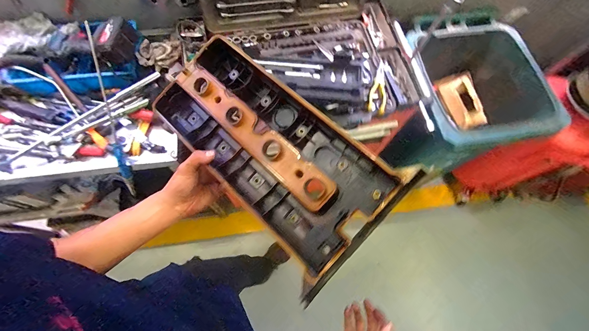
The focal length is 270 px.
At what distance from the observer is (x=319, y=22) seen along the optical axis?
863 millimetres

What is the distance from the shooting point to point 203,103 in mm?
495

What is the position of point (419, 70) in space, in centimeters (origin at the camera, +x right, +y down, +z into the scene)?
(42.2, -32.1, 91.8)

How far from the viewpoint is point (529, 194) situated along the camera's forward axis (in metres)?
1.636

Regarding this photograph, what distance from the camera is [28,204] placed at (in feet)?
3.485

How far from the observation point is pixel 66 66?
0.823 meters

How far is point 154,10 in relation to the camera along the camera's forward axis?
0.839 meters

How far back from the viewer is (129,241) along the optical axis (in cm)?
45.6

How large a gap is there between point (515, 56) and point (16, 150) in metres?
1.726

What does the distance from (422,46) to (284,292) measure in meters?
1.300

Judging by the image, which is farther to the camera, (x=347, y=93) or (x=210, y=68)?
(x=347, y=93)

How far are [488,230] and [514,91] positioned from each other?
102.5 cm

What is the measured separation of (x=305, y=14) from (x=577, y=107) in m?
1.105

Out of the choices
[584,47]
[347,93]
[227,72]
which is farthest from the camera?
[584,47]

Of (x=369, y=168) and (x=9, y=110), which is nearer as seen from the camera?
(x=369, y=168)

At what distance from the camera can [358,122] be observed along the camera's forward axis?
773 millimetres

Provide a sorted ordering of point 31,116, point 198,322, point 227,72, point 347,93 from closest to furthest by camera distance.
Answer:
point 227,72, point 198,322, point 347,93, point 31,116

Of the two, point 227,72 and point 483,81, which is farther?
point 483,81

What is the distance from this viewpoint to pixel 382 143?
1.045 metres

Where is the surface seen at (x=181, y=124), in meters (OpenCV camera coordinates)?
(-0.221, -0.080, 0.531)

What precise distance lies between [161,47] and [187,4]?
0.156m

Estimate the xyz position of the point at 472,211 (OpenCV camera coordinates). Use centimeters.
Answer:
(120.2, 31.0, 183.0)

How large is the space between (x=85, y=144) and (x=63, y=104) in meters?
0.163
